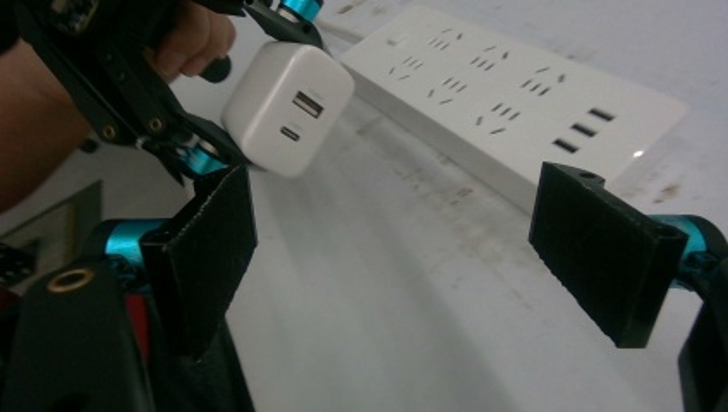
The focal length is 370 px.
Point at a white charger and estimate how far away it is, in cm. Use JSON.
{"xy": [294, 90], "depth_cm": 14.4}
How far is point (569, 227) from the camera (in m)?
0.094
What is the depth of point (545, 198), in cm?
10.5
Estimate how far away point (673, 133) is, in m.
0.210
